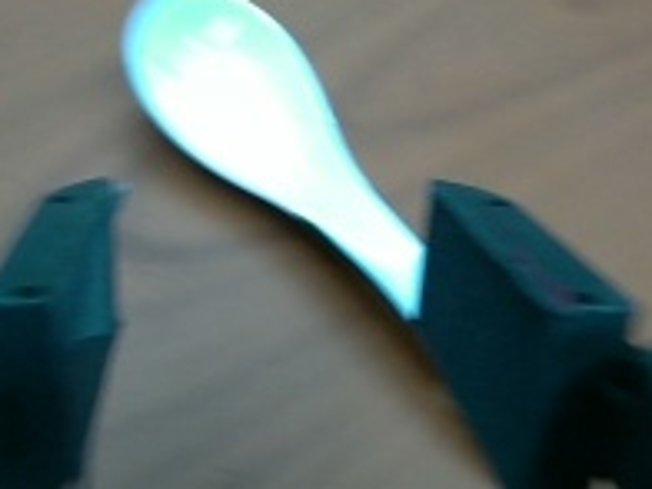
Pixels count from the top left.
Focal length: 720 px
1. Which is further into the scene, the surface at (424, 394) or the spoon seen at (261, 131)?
The spoon seen at (261, 131)
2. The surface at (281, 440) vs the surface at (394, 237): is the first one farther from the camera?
No
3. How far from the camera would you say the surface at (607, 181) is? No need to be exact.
Around 21 cm
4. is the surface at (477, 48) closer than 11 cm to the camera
No
